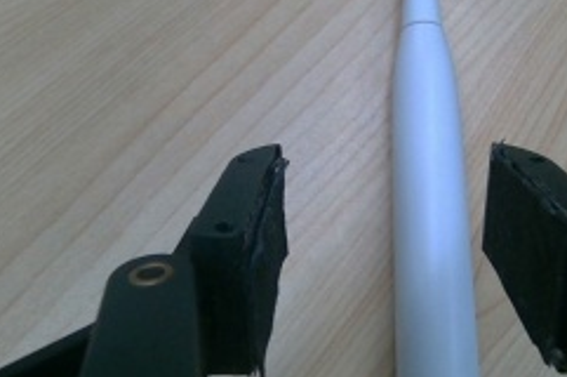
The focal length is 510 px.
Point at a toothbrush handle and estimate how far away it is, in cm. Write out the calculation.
Pixel: (429, 227)
Opposite edges: (394, 157), (462, 154)
Size in the image = sqrt((462 - 394)**2 + (157 - 154)**2) = 68 px
True size ~ 2.3 cm
Distance from the camera = focal length * true size / size in the image = 510 * 2.3 / 68 = 17.2 cm
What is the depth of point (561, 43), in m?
0.21
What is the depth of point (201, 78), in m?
0.20
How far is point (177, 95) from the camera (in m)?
0.19
